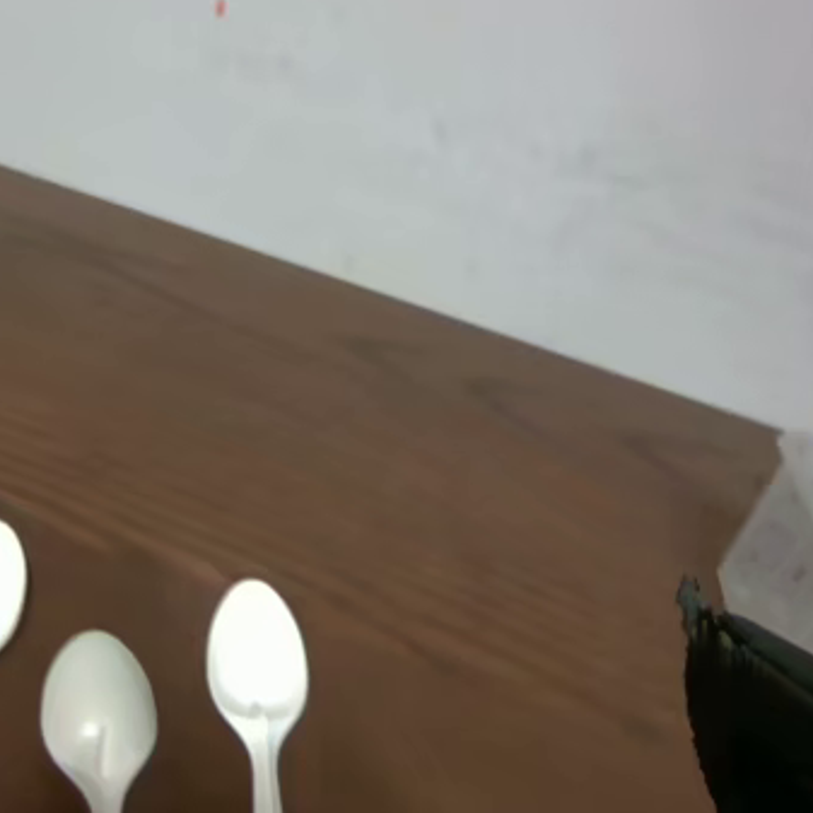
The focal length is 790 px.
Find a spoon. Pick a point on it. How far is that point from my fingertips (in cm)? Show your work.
Where the fingertips would meet: pixel (305, 657), depth: about 9.5 cm
Spoon: pixel (254, 659), depth: about 28.6 cm
Ahead = object depth - fingertip depth = 28.6 - 9.5 = 19.1 cm
Right of the fingertips: about -2.1 cm
Down from the fingertips: about 6.8 cm
Distance = sqrt(ahead^2 + right^2 + down^2) = sqrt(19.1^2 + (-2.1)^2 + 6.8^2) = 20.4 cm
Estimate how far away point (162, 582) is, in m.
0.317
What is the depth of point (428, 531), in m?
0.391
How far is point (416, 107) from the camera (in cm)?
54.2
